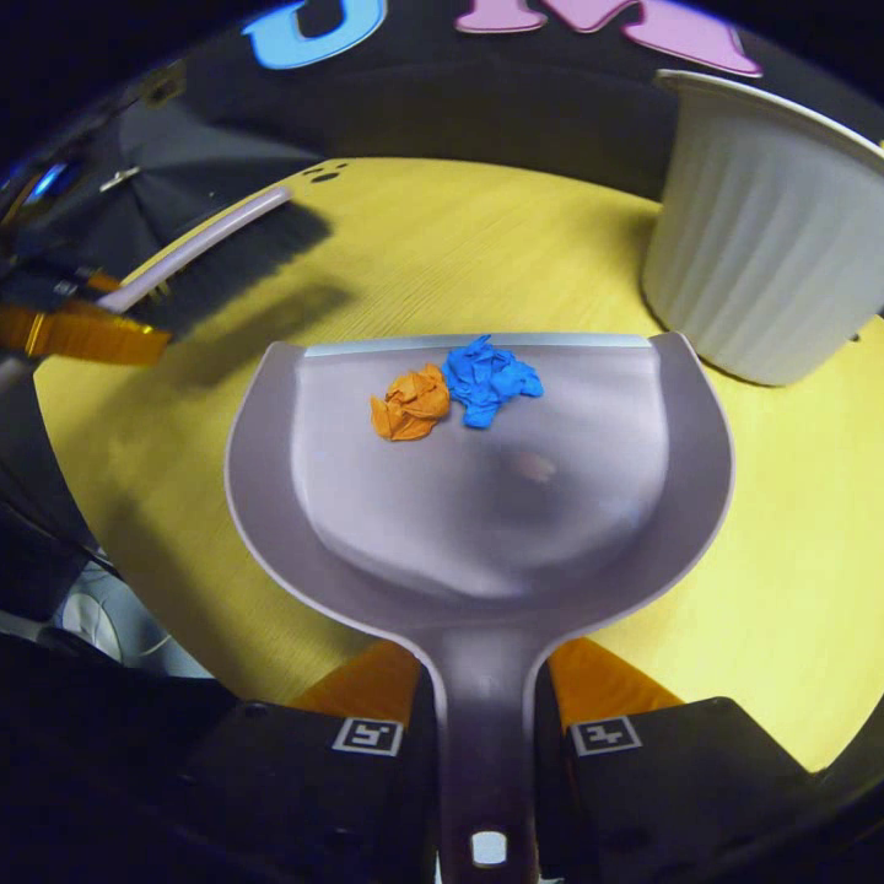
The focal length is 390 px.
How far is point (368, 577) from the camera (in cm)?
15.0
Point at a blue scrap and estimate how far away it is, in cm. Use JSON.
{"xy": [500, 370], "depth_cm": 17.4}
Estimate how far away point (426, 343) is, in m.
0.183
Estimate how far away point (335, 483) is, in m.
0.171
